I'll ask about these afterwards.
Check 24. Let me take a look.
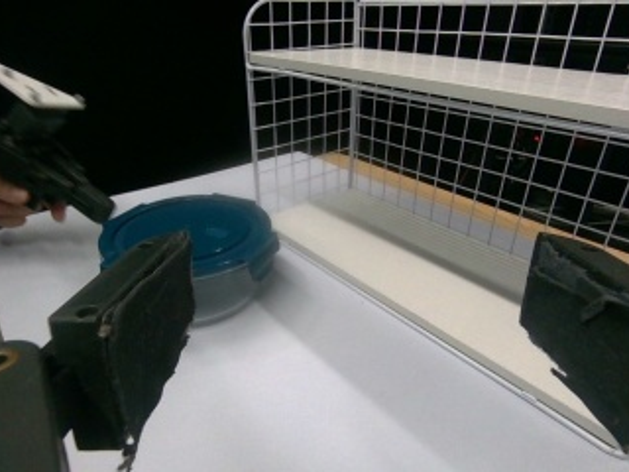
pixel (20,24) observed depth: 32.7 inches
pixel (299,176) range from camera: 26.2 inches
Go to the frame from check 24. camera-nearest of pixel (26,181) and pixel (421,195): Pixel (26,181)
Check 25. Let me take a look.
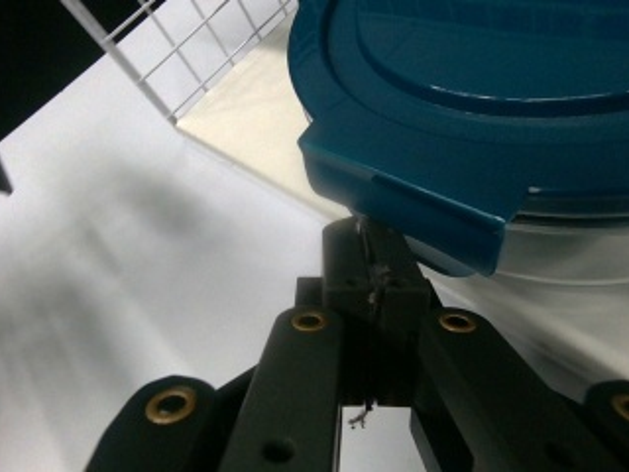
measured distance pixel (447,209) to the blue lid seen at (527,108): 1.1 inches
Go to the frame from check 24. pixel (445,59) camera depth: 15.9 inches
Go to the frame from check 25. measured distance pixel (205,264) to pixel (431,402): 6.0 inches
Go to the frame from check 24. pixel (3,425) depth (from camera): 2.0 inches
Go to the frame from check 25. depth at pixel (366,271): 3.2 inches
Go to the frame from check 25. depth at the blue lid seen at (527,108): 3.3 inches
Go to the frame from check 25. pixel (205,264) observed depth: 8.1 inches
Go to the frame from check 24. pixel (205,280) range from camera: 13.0 inches
